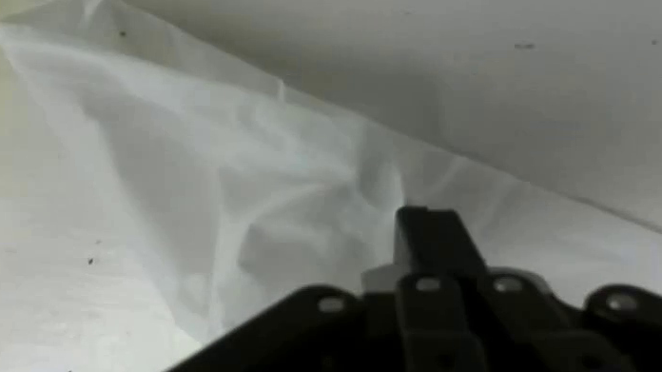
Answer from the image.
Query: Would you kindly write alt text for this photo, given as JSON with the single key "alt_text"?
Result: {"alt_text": "A black gripper over a thin, wrinkled white sheet on a pale, speckled surface"}
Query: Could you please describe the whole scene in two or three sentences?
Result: A thin, crinkled, whitish sheet lies across a pale surface that has a few small dark specks on it. A black gripper reaches in from the bottom of the view, with its tip over the sheet. The picture is somewhat blurry and nearly colourless.
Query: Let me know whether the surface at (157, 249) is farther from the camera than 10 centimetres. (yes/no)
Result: Yes.
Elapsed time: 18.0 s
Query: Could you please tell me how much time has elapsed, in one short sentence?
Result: The elapsed time is 18.0 s.
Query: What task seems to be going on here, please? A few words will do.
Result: Handling a thin white sheet
